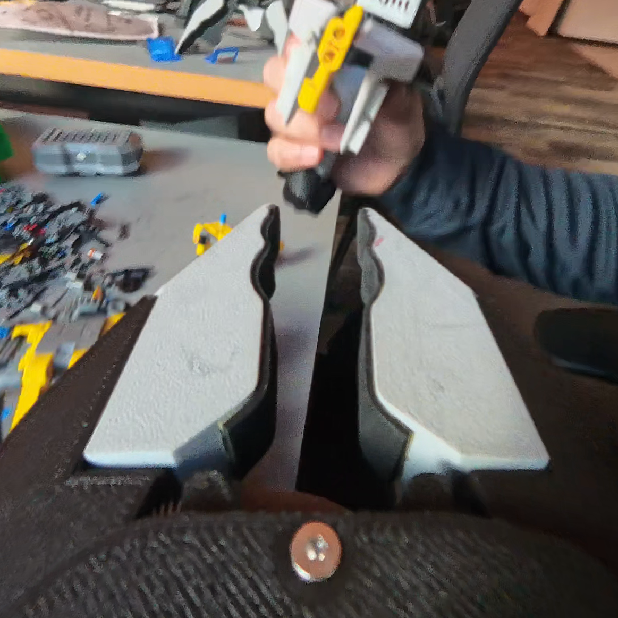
- Which is closer to the camera if you compare the point at <144, 158> and the point at <239, 240>?
(A) the point at <144, 158> (B) the point at <239, 240>
- B
- At what distance from the camera does the point at <463, 297> appear?
(A) 13.6 centimeters (B) 9.4 centimeters (C) 19.8 centimeters
- B
- Estimate the camera's range to the point at <281, 488>.
(A) 11.4 centimeters (B) 54.3 centimeters (C) 118.7 centimeters (D) 24.8 centimeters
- D
- If you stretched a string from the point at <463, 297> straight to the point at <281, 488>, how long would it be?
(A) 11.2 centimeters (B) 18.9 centimeters
- B
- Quick one: depth of the point at <403, 290>?
(A) 9.6 centimeters (B) 16.8 centimeters
- A
